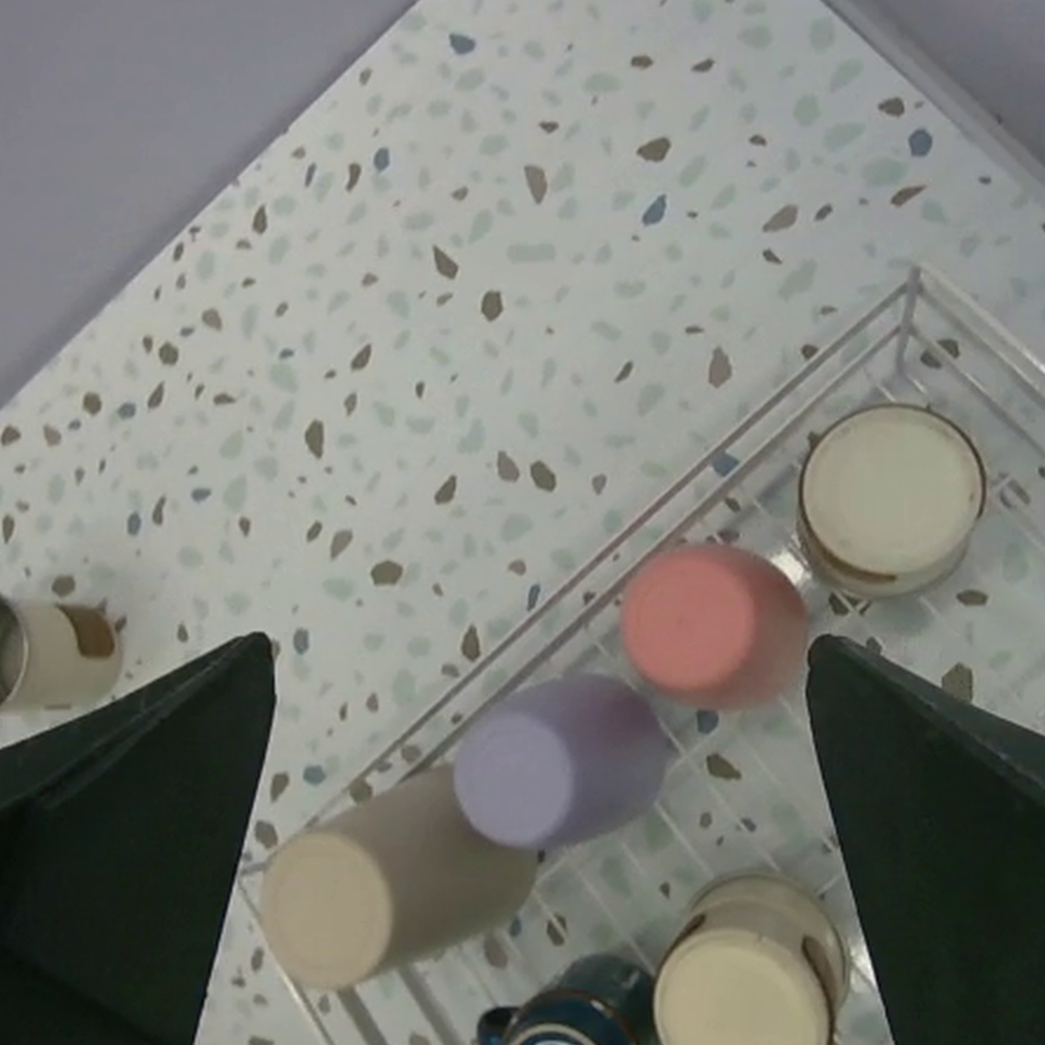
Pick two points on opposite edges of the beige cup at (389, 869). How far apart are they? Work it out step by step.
True size ≈ 6.5 cm
Edges: (362, 805), (426, 954)
Apparent size = √((426 - 362)² + (954 - 805)²) = 162 px
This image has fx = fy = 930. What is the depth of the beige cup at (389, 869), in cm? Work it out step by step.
Distance from the camera = focal length · true size / apparent size = 930 · 6.5 / 162 = 37.3 cm
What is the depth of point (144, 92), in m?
0.56
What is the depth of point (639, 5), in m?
0.56
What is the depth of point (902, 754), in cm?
10.6
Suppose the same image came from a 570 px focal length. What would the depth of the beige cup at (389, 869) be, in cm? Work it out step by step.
Distance from the camera = focal length · true size / apparent size = 570 · 6.5 / 162 = 22.9 cm
